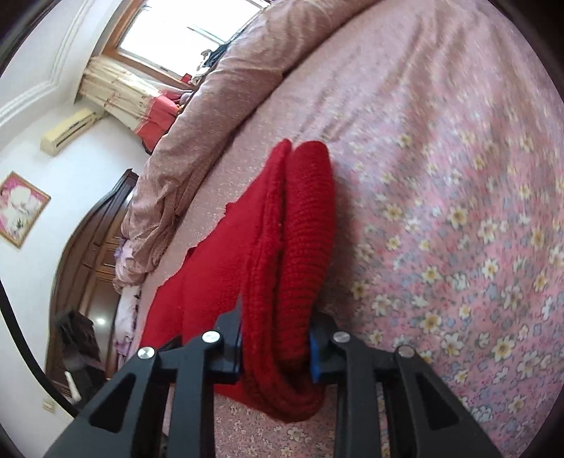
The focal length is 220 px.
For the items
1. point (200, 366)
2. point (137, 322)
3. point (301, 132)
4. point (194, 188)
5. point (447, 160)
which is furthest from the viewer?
point (137, 322)

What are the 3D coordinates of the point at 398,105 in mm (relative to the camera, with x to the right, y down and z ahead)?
(101, -108, 126)

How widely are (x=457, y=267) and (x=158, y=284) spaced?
0.71m

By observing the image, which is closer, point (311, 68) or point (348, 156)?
point (348, 156)

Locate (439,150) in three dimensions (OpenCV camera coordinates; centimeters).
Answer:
(10.1, -5.4, 9.3)

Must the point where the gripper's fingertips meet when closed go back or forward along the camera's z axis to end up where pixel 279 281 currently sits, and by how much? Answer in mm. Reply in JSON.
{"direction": "back", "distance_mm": 29}

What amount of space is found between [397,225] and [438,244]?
0.03m

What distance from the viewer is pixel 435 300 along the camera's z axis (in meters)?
0.08

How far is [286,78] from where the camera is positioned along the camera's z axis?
41.1 centimetres

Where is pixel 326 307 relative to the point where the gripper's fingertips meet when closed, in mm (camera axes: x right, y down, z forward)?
(33, 6, 1)

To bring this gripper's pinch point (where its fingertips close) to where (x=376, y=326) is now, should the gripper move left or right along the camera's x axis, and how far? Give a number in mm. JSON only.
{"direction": "right", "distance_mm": 53}

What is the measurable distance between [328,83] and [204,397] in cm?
34.9

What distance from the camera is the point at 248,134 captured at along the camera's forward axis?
42.5cm

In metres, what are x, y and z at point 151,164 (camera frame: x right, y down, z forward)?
(-0.363, -0.227, 0.545)

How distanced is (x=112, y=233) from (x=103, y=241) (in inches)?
4.42

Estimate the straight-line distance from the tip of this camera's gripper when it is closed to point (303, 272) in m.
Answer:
0.04

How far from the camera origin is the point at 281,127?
301 mm

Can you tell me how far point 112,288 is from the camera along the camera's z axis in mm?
1141

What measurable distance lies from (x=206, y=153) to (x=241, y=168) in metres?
0.22

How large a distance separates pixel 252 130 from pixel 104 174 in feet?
6.90

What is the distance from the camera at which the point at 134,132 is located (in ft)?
6.63

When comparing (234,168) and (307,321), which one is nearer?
(307,321)

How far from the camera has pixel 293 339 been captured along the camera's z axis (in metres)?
0.08

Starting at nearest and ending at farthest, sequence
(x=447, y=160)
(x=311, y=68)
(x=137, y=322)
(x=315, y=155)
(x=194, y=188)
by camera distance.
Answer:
(x=447, y=160), (x=315, y=155), (x=311, y=68), (x=194, y=188), (x=137, y=322)

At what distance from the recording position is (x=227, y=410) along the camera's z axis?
157mm

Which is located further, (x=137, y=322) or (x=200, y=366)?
(x=137, y=322)

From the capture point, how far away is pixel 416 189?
4.04 inches
